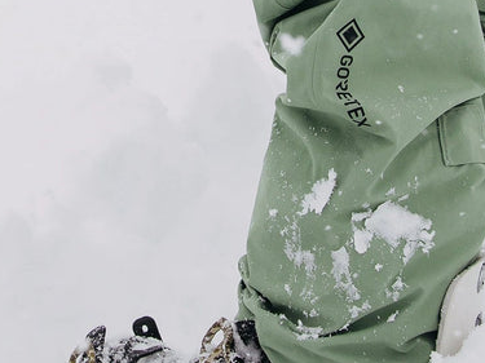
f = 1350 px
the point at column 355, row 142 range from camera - 1.23 meters.
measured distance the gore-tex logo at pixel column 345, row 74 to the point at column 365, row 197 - 0.11 meters.
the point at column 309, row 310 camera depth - 1.25 meters.
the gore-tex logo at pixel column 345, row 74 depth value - 1.20 meters.
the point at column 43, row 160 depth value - 1.73 meters.
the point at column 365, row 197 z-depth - 1.22 meters.
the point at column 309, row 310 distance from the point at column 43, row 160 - 0.62 meters.
